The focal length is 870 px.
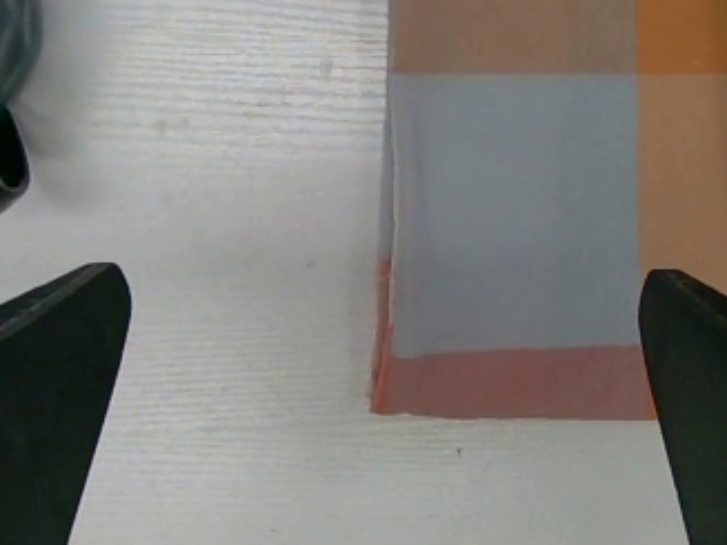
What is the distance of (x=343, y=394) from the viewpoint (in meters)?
0.340

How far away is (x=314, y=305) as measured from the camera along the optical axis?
33.4cm

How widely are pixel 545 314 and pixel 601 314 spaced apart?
0.022 m

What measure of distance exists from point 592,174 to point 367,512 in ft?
0.513

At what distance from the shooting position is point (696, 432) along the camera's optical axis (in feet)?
0.393

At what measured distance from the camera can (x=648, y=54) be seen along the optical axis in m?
0.318

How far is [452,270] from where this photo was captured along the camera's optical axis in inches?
13.00

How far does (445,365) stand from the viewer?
336 millimetres

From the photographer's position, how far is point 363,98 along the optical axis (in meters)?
0.323

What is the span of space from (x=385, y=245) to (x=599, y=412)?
0.105 meters

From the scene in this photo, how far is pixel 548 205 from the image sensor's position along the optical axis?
32.7cm

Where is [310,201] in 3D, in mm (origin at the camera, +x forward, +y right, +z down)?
(329, -20, -27)

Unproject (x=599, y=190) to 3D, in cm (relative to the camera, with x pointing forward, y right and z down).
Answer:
(32.6, 9.0, -3.1)

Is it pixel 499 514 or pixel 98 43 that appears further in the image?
pixel 499 514

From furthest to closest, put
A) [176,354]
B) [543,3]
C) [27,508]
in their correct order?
[176,354] > [543,3] > [27,508]

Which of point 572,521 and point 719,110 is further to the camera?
point 572,521

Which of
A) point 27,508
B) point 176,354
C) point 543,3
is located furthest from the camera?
point 176,354

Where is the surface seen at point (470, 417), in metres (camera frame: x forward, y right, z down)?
(0.339, 0.041, 0.055)

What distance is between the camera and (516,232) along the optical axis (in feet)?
1.076

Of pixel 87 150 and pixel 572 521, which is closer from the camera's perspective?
pixel 87 150

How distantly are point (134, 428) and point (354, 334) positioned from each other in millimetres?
90

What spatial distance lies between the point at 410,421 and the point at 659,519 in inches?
4.23

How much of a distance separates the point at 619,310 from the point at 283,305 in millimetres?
129
